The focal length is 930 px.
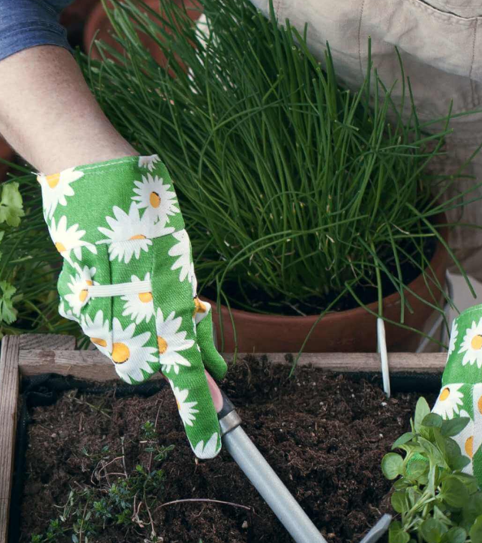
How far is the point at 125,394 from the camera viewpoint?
3.26 ft

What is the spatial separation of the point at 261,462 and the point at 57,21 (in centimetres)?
61

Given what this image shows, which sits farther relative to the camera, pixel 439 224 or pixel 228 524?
pixel 439 224

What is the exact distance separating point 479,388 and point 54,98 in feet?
1.77

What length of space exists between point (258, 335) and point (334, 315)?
0.09 m

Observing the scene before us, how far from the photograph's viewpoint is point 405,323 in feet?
3.71

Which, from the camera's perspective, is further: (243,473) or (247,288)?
(247,288)

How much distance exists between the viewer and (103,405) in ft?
3.20

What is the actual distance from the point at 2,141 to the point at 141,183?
3.41 ft

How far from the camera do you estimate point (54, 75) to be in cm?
104

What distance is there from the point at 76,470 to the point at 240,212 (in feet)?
1.20

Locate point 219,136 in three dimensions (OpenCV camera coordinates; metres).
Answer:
(-0.03, -0.16, 1.11)

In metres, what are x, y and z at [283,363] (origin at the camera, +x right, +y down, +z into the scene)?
(0.05, 0.10, 1.01)

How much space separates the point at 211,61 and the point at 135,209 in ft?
1.01

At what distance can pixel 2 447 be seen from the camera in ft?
3.01

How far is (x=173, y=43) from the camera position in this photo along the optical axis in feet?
3.89

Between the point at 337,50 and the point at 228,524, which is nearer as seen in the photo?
the point at 228,524

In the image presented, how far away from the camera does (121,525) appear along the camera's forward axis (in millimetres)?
873

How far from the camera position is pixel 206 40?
3.79 ft

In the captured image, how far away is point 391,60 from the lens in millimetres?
1193

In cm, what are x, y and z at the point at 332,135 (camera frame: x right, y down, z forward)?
(11, -16, 111)
